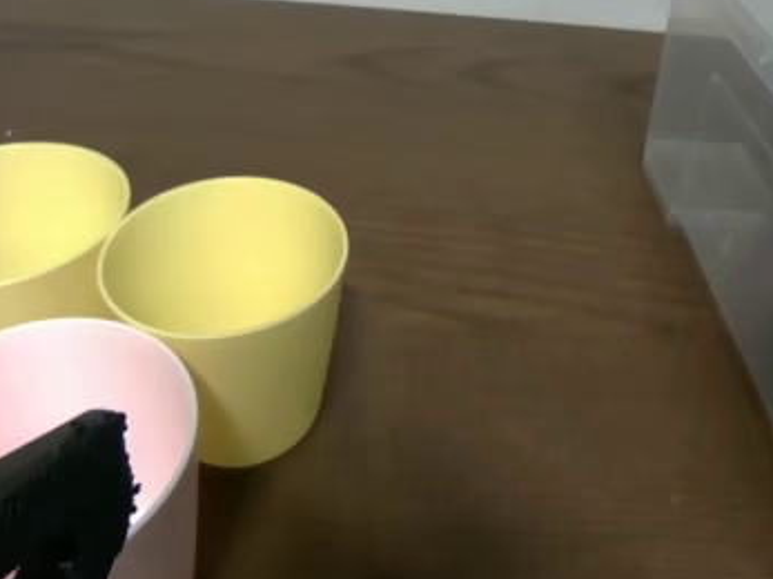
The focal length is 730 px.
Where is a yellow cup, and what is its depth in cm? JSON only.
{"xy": [226, 254], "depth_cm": 27.4}
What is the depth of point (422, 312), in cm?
33.6
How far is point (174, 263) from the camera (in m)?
0.261
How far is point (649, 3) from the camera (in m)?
0.608
